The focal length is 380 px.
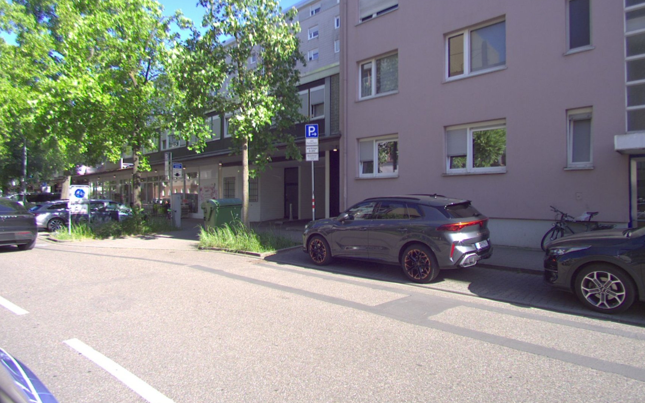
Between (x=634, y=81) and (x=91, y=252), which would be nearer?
(x=634, y=81)

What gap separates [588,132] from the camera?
9059mm

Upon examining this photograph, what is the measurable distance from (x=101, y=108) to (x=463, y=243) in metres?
13.7

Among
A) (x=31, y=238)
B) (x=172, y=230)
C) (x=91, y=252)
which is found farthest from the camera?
(x=172, y=230)

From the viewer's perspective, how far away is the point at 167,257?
35.8 ft

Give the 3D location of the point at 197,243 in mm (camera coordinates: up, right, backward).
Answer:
(-1462, -4509, -13648)

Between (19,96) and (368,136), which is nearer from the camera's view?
(368,136)

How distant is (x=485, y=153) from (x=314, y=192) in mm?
11099

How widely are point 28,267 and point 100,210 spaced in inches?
298

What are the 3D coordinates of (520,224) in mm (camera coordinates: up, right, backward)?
(-570, 5184, -9844)

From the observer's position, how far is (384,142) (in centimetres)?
1302

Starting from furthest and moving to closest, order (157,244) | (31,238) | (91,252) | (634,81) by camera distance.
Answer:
(157,244), (91,252), (31,238), (634,81)

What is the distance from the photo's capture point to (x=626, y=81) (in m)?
8.27

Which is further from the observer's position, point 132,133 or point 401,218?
point 132,133

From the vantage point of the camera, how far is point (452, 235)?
22.0 feet

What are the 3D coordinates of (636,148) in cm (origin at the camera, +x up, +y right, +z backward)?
(103, 623, -741)

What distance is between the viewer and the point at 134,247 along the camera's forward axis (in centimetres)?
1308

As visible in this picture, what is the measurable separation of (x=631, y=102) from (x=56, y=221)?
758 inches

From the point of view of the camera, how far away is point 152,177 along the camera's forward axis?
30810 mm

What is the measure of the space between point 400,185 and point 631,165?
592 centimetres

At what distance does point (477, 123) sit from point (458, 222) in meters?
5.20

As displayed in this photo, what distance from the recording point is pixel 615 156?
27.6 ft

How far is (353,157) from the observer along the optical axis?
538 inches
